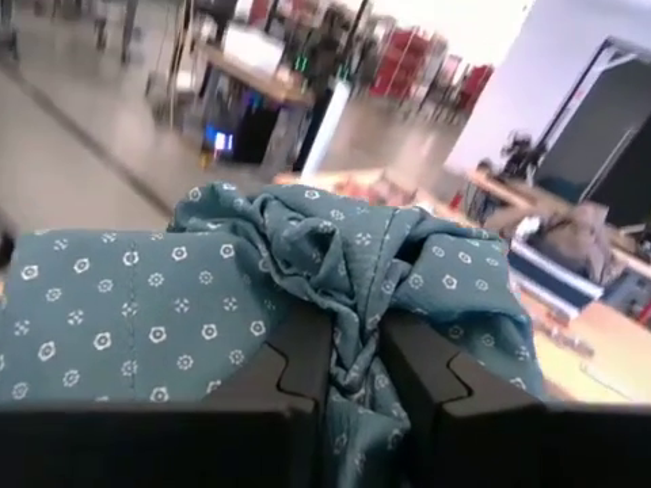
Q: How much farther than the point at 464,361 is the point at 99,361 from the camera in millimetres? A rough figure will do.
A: 32
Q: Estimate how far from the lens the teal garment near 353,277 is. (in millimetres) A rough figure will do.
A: 101
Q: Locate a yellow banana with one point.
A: not in view
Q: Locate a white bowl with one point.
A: not in this picture
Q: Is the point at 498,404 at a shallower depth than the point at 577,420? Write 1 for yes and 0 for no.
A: 0
